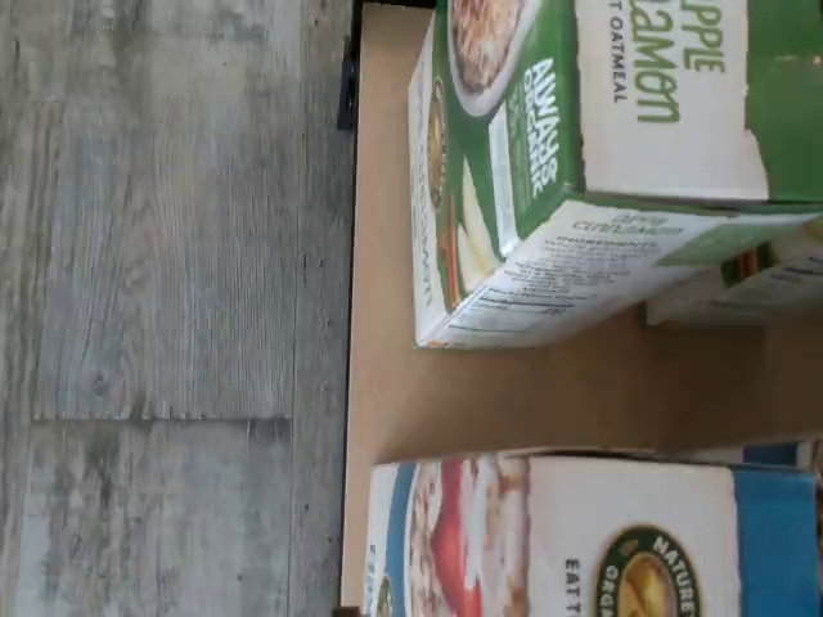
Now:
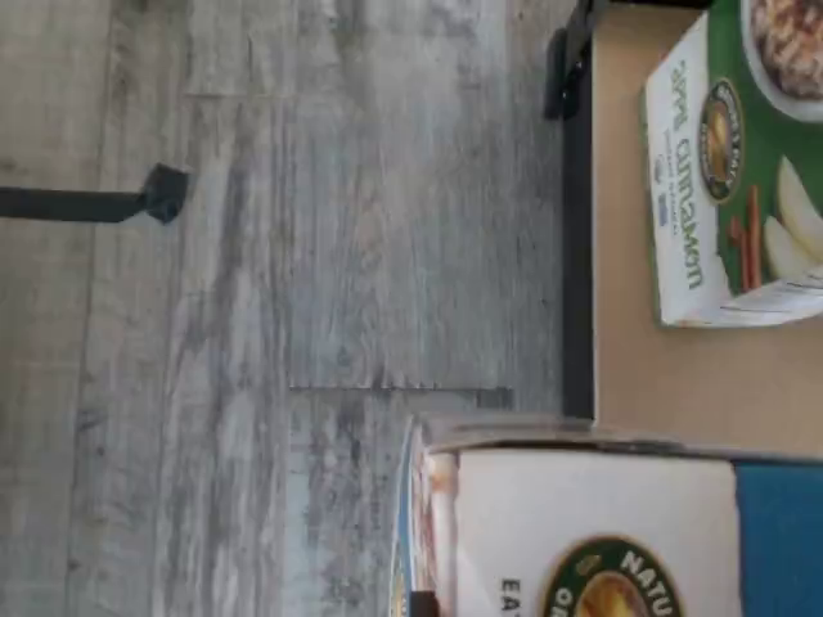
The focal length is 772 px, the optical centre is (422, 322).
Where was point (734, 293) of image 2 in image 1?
[447, 309]
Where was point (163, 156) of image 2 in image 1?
out of view
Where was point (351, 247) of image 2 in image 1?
[116, 263]
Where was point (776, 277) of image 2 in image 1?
[464, 288]
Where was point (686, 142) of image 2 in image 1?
[422, 149]
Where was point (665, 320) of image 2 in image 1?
[418, 342]
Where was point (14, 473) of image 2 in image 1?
out of view
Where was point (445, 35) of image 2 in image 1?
[234, 40]
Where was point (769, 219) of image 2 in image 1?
[459, 226]
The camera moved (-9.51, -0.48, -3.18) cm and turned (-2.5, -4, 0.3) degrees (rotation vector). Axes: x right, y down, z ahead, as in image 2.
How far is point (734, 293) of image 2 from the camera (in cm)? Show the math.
Same point in image 1: (447, 309)
Lens distortion: small
Corrected for the turn = (447, 309) rotated by (2.5, 4, -0.3) degrees = (501, 275)
Parallax in x = 501 − 734 = -233 px
Pixels from centre = 501 − 422 = 79 px
Depth = (focal length × move right − pixels from centre × move ahead) ÷ parallax = (772 × (-9.51) − 79 × (-3.18)) ÷ (-233) = (-7341.72 − (-251.22)) ÷ (-233) = -7090.5 ÷ (-233) = 30.4 cm
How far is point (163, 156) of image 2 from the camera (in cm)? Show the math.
Same point in image 1: out of view, so can't triangulate
Depth by eye ≈ 47.3 cm
